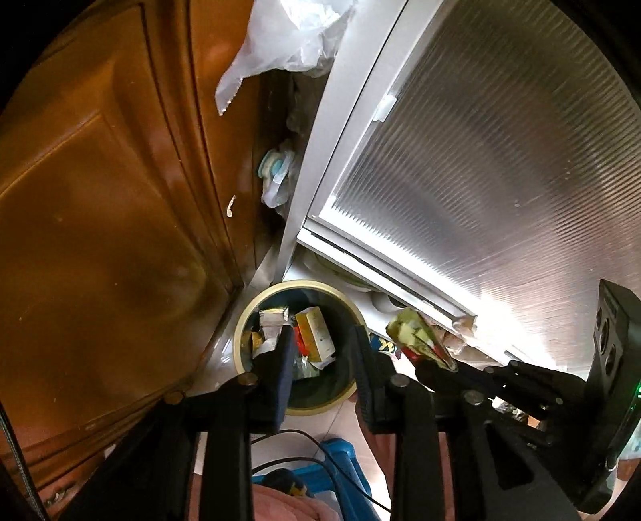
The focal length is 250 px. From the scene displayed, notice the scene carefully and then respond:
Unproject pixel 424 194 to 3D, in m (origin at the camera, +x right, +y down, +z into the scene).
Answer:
(0.081, -0.060, 0.173)

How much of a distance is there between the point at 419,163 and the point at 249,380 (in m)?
0.163

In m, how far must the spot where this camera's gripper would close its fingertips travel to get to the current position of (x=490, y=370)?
0.129

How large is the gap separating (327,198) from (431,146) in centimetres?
10.7

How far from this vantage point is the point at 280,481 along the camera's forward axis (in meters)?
0.361

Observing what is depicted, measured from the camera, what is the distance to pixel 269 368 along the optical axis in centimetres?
8.8

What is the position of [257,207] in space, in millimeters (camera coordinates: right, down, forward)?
(-83, -84, 312)

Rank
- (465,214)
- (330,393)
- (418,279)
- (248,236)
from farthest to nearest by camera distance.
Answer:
(330,393), (248,236), (418,279), (465,214)

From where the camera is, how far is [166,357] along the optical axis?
256mm

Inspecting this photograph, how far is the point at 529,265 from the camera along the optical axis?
0.164 meters

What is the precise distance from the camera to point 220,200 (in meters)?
0.199

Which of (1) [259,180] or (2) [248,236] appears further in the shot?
(2) [248,236]

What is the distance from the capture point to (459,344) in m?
0.512

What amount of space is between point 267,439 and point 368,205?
0.635 meters

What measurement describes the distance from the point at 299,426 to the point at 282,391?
0.625m

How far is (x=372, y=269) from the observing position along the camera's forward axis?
29.4 cm

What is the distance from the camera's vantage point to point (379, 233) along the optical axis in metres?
0.243

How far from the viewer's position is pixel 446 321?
11.86 inches

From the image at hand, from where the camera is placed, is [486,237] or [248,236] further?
[248,236]

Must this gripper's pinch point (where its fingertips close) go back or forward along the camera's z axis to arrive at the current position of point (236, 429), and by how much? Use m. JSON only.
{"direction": "back", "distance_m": 0.075}

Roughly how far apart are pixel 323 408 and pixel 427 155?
0.395 meters

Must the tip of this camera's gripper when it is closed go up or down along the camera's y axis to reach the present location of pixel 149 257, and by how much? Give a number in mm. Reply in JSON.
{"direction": "up", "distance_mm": 44}

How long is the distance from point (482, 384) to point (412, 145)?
0.162 meters

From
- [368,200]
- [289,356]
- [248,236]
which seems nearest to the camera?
[289,356]

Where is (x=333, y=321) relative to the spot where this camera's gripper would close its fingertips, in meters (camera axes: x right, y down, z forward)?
(0.030, 0.073, 0.395)

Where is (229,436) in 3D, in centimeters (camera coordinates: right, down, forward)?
(-2.4, 4.4, 5.2)

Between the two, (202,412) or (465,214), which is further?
(465,214)
